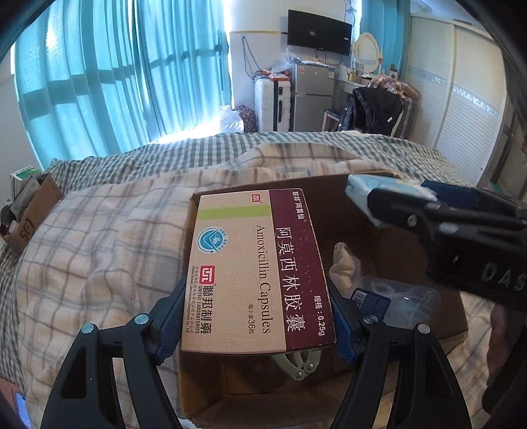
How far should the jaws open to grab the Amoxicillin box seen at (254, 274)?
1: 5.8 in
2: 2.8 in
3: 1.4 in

2

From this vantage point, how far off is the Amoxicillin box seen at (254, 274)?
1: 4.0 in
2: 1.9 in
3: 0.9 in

1

